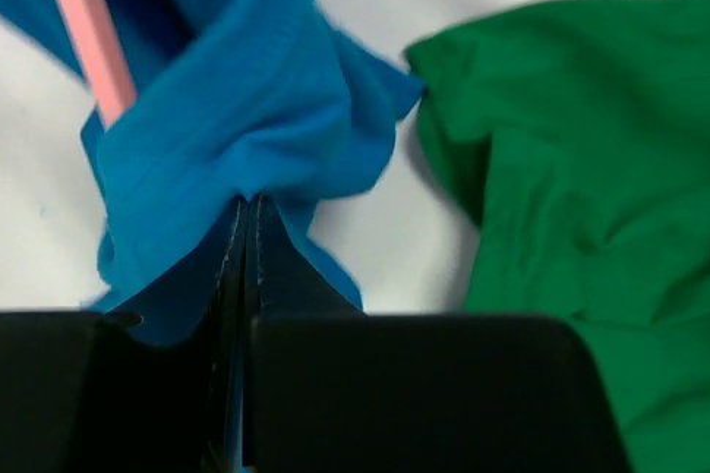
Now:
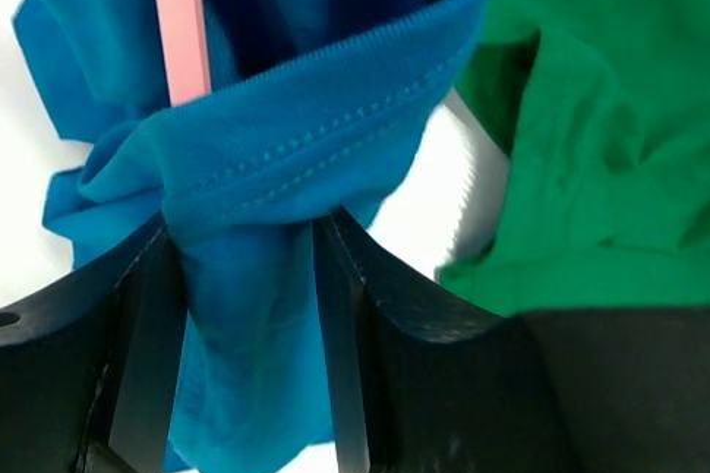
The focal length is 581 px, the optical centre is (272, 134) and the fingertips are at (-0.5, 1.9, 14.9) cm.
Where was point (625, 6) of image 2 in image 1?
[590, 104]
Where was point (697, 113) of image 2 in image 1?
[660, 198]
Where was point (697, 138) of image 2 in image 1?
[656, 221]
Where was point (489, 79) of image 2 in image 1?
[470, 174]
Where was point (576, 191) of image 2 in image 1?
[536, 270]
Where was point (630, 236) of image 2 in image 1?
[602, 311]
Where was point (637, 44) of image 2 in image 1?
[604, 137]
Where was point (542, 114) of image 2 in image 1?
[502, 203]
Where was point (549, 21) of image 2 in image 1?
[519, 122]
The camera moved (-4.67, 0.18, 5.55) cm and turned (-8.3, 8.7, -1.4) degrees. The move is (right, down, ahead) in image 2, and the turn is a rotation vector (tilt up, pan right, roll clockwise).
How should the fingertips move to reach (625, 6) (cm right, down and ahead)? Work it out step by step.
Match in image 1: (590, 104)
Lens distortion: small
Without the rotation = (590, 104) rotated by (8.3, -8.7, 1.4) degrees = (489, 30)
Disparity in x = 489 − 625 = -136 px
Pixels from centre = 489 − 272 = 217 px
Depth = (focal length × move right − pixels from centre × move ahead) ÷ disparity = (581 × (-4.67) − 217 × 5.55) ÷ (-136) = (-2713.27 − 1204.35) ÷ (-136) = -3917.62 ÷ (-136) = 28.8 cm
Right of the camera ≈ 17.8 cm
Down from the camera ≈ -6.4 cm
From the fingertips = (right, down, depth) − fingertips = (17.8, -6.4, 28.8) − (-0.5, 1.9, 14.9) = (18.3, -8.3, 13.9) cm
Between the fingers? no
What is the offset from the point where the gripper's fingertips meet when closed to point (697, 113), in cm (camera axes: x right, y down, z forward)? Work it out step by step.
Match in image 1: (660, 198)
Lens distortion: small
Without the rotation = (660, 198) rotated by (8.3, -8.7, 1.4) degrees = (541, 119)
Disparity in x = 541 − 697 = -156 px
Pixels from centre = 541 − 272 = 269 px
Depth = (focal length × move right − pixels from centre × move ahead) ÷ disparity = (581 × (-4.67) − 269 × 5.55) ÷ (-156) = (-2713.27 − 1492.95) ÷ (-156) = -4206.22 ÷ (-156) = 27.0 cm
Right of the camera ≈ 20.1 cm
Down from the camera ≈ -1.0 cm
From the fingertips = (right, down, depth) − fingertips = (20.1, -1.0, 27.0) − (-0.5, 1.9, 14.9) = (20.6, -2.9, 12.1) cm
Between the fingers? no
